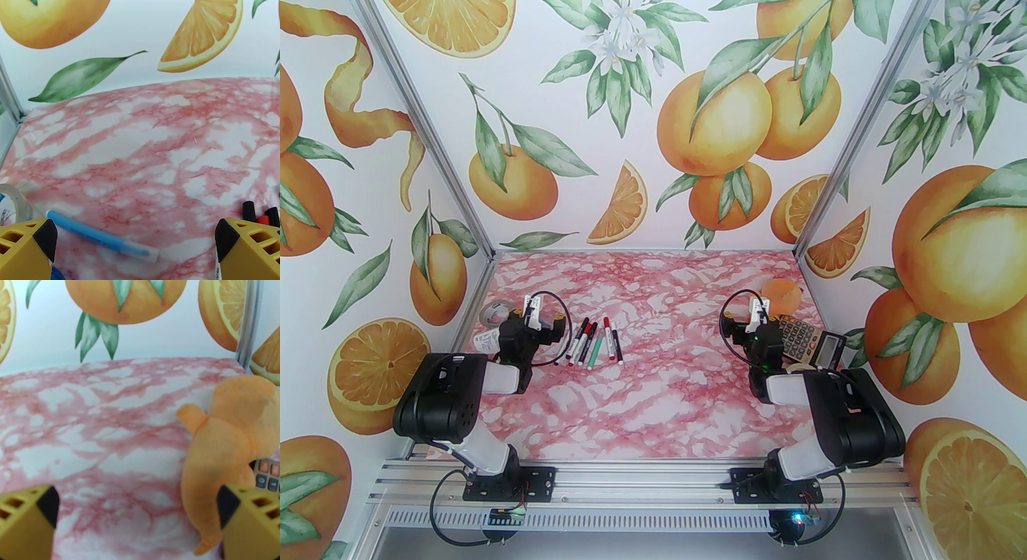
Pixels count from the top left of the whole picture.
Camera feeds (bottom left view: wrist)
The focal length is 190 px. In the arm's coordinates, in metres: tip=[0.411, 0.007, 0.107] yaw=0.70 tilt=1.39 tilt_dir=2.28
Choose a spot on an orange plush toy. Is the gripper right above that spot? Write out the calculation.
Orange plush toy: pixel (232, 441)
Spot straight below the gripper: (142, 537)
Offset right in the picture ≈ 0.089 m
Offset up in the picture ≈ 0.068 m
Picture right, in the arm's axes = (cos(yaw), sin(yaw)) = (cos(0.70), sin(0.70)) = (0.765, 0.644)
Picture up, in the arm's axes = (-sin(yaw), cos(yaw)) = (-0.644, 0.765)
Move = offset right × picture right + offset up × picture up = 0.089 × (0.765, 0.644) + 0.068 × (-0.644, 0.765) = (0.024, 0.109) m
Target = tip + move = (0.411, 0.007) + (0.024, 0.109) = (0.435, 0.116) m
Distance to move = √(0.024² + 0.109²) = 0.112 m
Lined up (within 0.02 m)? 0.112 ≥ 0.02, so no
